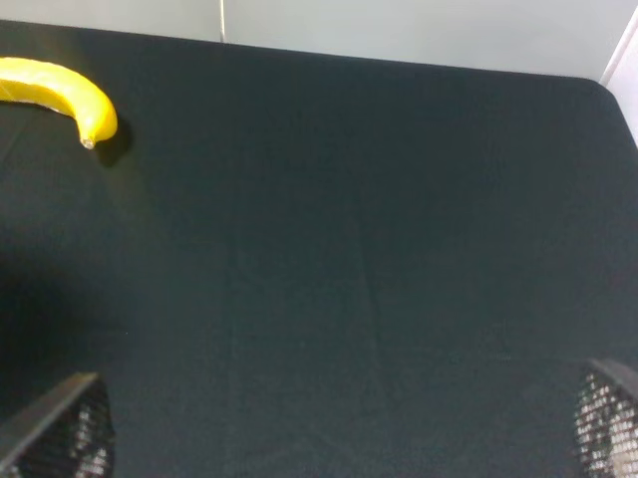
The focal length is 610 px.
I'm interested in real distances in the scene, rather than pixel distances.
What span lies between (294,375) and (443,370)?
96 millimetres

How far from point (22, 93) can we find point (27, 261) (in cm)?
14.8

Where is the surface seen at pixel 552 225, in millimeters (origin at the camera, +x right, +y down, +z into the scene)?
(186, -12, 491)

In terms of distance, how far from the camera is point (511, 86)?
0.62 meters

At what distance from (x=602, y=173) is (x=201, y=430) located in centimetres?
40.5

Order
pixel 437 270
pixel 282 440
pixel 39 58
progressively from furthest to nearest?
pixel 39 58
pixel 437 270
pixel 282 440

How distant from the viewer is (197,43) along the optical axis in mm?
602

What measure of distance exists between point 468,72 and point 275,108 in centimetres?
21.2

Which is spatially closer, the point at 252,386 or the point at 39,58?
the point at 252,386

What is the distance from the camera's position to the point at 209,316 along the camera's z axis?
0.40 m

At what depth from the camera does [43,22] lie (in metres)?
0.58

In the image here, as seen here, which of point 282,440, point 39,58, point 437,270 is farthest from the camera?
point 39,58

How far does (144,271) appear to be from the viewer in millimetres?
418

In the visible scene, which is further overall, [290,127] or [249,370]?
[290,127]

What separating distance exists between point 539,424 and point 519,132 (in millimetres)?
291

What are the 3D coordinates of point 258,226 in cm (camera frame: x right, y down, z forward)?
(-4.7, -1.0, 45.6)

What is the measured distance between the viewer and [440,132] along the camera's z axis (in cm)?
55.5

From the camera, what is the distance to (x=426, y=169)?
51.9 cm

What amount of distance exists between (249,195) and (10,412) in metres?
0.22

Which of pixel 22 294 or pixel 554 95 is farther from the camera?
pixel 554 95

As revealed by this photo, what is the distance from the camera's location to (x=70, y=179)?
46.6 centimetres

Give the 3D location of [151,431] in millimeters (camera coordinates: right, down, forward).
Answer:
(-96, 109, 346)

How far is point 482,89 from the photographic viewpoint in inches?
23.95
